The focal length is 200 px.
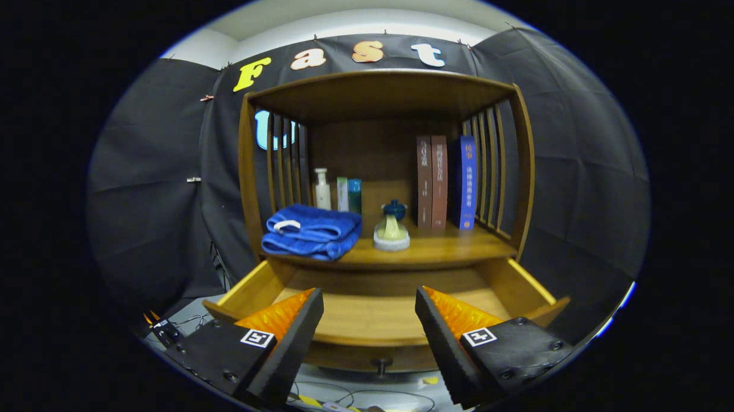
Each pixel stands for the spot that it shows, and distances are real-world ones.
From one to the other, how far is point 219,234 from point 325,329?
1156mm

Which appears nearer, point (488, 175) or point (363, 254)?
point (363, 254)

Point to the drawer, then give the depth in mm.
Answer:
(372, 316), 307 mm

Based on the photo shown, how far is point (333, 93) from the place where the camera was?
34.9cm

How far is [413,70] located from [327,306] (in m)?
0.540

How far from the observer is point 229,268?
1.041 meters

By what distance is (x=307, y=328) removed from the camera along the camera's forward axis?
0.294 feet

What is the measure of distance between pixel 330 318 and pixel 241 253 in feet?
3.641

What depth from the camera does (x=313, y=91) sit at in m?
0.326

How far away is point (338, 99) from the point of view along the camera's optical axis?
0.393 meters

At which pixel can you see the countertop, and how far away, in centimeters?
[443, 249], 35.5 centimeters

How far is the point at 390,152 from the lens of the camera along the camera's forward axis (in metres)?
0.625

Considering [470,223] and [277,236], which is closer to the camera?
[277,236]

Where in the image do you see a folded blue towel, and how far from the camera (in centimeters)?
[311,231], 36.2 centimeters

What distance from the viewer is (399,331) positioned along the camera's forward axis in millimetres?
260

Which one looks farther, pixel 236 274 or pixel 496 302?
pixel 236 274

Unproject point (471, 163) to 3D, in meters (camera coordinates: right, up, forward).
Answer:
(0.260, 0.125, 0.427)

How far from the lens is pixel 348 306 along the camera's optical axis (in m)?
0.341

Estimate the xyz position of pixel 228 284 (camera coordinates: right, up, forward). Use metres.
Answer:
(-1.033, -0.651, 1.051)

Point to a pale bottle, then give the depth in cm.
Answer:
(322, 189), 55.2 cm

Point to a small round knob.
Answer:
[379, 365]

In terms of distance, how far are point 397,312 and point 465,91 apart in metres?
0.535
